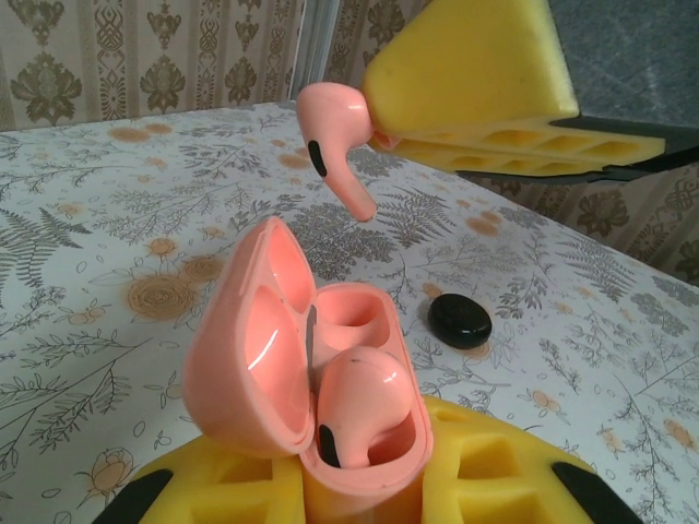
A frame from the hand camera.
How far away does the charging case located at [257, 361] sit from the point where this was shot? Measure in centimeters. 6.0 centimeters
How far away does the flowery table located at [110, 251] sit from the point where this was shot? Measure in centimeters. 30.0 centimeters
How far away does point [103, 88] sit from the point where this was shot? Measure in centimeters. 49.1 centimeters
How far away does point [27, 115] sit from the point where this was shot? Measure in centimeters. 44.0 centimeters
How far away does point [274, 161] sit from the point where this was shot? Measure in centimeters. 50.3 centimeters
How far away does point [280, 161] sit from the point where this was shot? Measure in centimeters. 50.7 centimeters
